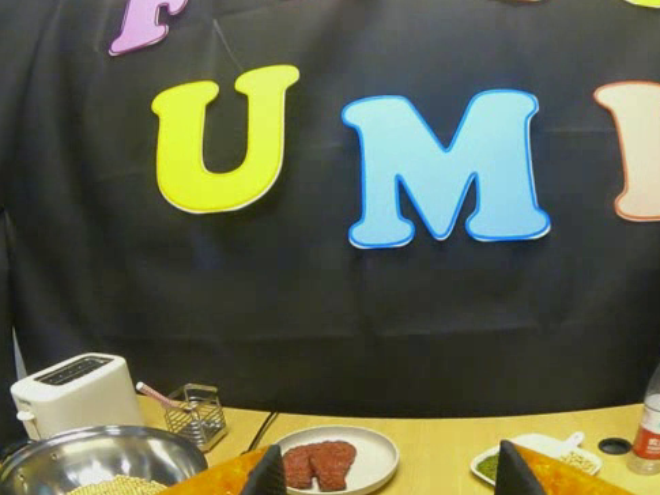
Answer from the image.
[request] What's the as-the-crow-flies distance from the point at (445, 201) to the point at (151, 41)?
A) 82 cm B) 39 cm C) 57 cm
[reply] A) 82 cm
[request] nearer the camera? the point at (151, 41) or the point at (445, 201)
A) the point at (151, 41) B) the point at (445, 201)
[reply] B) the point at (445, 201)
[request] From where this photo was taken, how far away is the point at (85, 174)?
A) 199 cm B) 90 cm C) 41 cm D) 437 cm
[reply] B) 90 cm
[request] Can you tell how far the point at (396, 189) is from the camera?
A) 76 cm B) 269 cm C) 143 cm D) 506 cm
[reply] A) 76 cm
